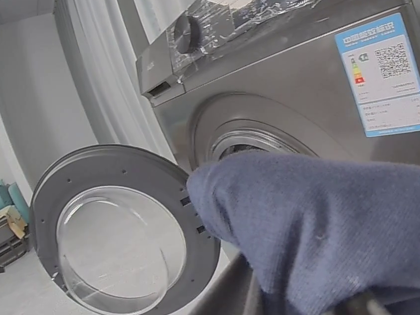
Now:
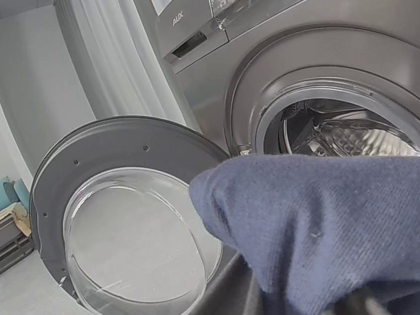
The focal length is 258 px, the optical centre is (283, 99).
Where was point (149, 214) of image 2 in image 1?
[127, 225]
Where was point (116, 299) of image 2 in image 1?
[101, 294]
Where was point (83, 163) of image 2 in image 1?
[75, 182]
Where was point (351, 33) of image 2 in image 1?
[264, 100]
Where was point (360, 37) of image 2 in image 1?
[270, 104]
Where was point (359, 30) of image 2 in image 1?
[268, 99]
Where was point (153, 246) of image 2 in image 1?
[130, 251]
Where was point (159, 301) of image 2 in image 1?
[134, 298]
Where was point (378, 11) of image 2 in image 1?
[278, 89]
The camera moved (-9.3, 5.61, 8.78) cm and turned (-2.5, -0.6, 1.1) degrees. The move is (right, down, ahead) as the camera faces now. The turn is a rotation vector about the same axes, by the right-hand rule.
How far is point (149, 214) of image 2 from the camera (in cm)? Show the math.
Match in image 1: (127, 225)
Lens distortion: too large to triangulate
Estimated depth ≈ 40.6 cm
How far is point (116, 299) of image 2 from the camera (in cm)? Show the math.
Match in image 1: (101, 294)
Lens distortion: too large to triangulate
Estimated depth ≈ 37.3 cm
